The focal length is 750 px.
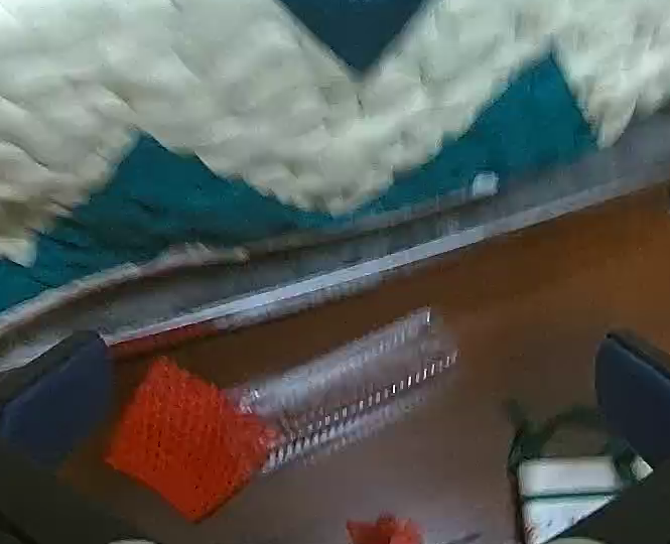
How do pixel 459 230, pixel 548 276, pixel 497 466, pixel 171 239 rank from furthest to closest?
pixel 548 276, pixel 497 466, pixel 459 230, pixel 171 239

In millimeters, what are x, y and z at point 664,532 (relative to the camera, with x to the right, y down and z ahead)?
(31, 26, 66)

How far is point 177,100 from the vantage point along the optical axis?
0.726ft

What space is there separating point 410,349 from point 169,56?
39.1 centimetres

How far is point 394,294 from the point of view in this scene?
0.579 meters

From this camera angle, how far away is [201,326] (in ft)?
1.510

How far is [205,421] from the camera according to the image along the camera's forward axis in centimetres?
51.9

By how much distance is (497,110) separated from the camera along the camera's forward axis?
289 mm

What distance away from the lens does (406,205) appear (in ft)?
1.158

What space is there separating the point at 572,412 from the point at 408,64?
380mm

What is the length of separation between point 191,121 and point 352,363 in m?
0.349

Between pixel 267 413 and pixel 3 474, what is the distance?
0.467m

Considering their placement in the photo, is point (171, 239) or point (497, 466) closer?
point (171, 239)

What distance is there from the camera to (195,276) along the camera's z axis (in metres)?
0.455

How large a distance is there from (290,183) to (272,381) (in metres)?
0.285

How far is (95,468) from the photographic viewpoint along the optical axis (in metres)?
0.509

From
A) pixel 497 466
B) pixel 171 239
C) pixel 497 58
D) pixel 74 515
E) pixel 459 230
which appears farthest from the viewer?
pixel 497 466

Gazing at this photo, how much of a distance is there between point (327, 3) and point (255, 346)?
0.376m

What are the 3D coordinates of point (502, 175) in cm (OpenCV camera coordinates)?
(8.1, -4.6, 35.9)

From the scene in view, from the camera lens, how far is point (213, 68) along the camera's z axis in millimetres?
215

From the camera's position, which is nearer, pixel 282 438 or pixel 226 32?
pixel 226 32

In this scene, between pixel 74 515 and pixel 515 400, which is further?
pixel 515 400

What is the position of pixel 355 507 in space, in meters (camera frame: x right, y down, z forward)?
(0.013, 0.167, 0.515)
